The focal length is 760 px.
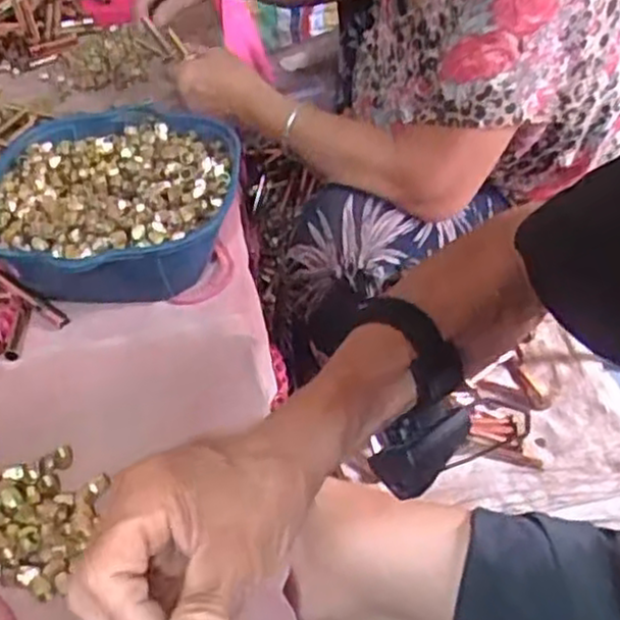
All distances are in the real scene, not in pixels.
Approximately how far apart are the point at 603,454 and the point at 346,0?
2.381 feet

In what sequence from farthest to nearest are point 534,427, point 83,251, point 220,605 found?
point 534,427 → point 83,251 → point 220,605

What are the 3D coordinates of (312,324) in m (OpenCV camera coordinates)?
(0.002, 0.014, 0.734)

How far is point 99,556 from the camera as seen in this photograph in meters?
0.309

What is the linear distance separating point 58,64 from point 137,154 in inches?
16.09

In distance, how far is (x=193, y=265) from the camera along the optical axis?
23.87 inches

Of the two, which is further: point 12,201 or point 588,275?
point 12,201

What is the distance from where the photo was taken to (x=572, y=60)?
69.9 cm

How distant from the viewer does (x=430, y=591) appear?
0.561 m

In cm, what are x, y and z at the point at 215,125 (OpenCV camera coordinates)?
(-9.2, -17.9, 72.4)

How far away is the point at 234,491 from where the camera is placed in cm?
33.8

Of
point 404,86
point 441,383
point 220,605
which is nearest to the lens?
point 220,605

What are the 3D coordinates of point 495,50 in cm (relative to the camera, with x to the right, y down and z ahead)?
(16.0, -22.6, 67.0)

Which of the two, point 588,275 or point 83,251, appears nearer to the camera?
point 588,275

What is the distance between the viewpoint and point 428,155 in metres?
0.694

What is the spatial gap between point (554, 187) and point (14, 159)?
588 mm

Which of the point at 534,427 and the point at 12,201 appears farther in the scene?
the point at 534,427

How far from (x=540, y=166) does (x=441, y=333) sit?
48.0cm

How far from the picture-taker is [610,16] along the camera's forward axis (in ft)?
2.394

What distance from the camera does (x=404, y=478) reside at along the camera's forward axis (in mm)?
448

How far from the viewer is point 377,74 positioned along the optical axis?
91.6 centimetres

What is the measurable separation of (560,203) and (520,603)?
279 millimetres

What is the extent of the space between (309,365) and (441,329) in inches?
12.66
